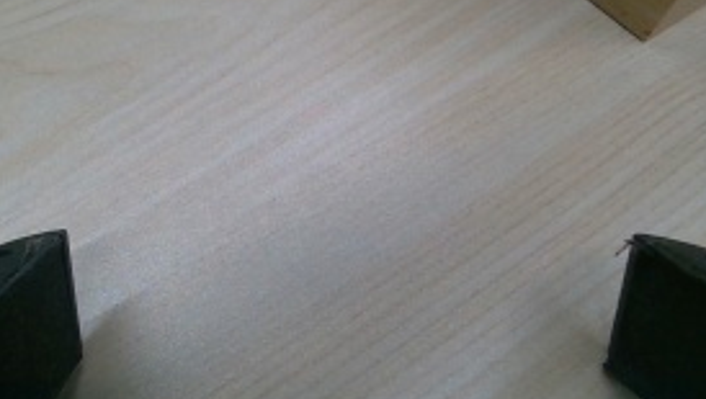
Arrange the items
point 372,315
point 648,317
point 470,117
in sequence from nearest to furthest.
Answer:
point 648,317 → point 372,315 → point 470,117

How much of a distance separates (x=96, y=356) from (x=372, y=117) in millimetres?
73

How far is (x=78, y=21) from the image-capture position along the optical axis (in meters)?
0.130

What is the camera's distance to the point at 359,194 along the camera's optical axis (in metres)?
0.113

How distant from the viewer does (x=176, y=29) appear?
13.0cm

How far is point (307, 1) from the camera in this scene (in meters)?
0.138

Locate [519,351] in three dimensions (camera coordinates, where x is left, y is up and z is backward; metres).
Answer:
(-0.029, -0.027, -0.100)

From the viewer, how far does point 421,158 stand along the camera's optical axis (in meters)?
0.118

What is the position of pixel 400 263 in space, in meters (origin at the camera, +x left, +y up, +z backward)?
(-0.009, -0.012, -0.106)

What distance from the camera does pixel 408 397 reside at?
9.4cm

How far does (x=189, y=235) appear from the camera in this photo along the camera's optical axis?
0.105 m

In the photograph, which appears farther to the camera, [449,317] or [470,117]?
[470,117]

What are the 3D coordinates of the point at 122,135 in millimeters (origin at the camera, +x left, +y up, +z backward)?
(49, 14, -115)

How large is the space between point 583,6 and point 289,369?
11.2 centimetres

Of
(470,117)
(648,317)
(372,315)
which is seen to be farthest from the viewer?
(470,117)

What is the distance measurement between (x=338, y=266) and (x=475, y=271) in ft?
0.084

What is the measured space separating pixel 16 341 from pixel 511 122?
10.2cm

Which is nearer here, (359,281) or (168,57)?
(359,281)

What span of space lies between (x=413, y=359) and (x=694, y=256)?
0.044 m

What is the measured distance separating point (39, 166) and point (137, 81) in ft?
0.094

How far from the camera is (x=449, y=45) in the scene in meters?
0.135

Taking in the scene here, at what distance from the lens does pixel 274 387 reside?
0.304ft

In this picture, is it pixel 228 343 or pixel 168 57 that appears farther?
pixel 168 57
